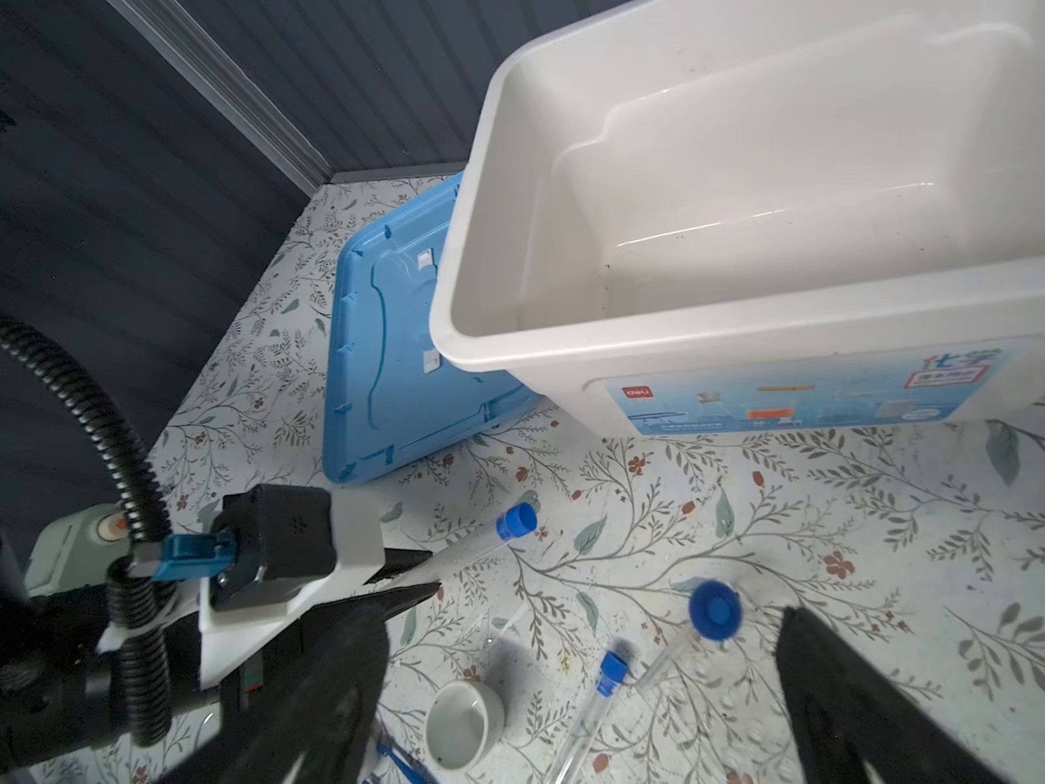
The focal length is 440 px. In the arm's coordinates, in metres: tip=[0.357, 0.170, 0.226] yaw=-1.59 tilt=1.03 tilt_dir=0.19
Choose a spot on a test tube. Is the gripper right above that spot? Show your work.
Test tube: at (599, 700)
Where the gripper would land: (695, 647)
Offset right in the picture ≈ -0.064 m
Offset up in the picture ≈ -0.025 m
Picture right, in the arm's axes = (cos(yaw), sin(yaw)) = (cos(-1.59), sin(-1.59)) = (-0.019, -1.000)
Picture up, in the arm's axes = (-sin(yaw), cos(yaw)) = (1.000, -0.019)
Move = offset right * picture right + offset up * picture up = -0.064 * (-0.019, -1.000) + (-0.025) * (1.000, -0.019) = (-0.024, 0.064) m
Target = tip + move = (0.357, 0.170) + (-0.024, 0.064) = (0.333, 0.234) m
Distance to move = sqrt((-0.024)^2 + 0.064^2) = 0.068 m
Lined up (within 0.02 m)? 0.068 >= 0.02, so no
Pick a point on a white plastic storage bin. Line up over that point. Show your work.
White plastic storage bin: at (799, 213)
Where the gripper would land: (695, 647)
Offset right in the picture ≈ 0.126 m
Offset up in the picture ≈ 0.288 m
Picture right, in the arm's axes = (cos(yaw), sin(yaw)) = (cos(-1.59), sin(-1.59)) = (-0.019, -1.000)
Picture up, in the arm's axes = (-sin(yaw), cos(yaw)) = (1.000, -0.019)
Move = offset right * picture right + offset up * picture up = 0.126 * (-0.019, -1.000) + 0.288 * (1.000, -0.019) = (0.286, -0.131) m
Target = tip + move = (0.357, 0.170) + (0.286, -0.131) = (0.643, 0.039) m
Distance to move = sqrt(0.286^2 + (-0.131)^2) = 0.315 m
Lined up to begin with (within 0.02 m)? 0.315 >= 0.02, so no
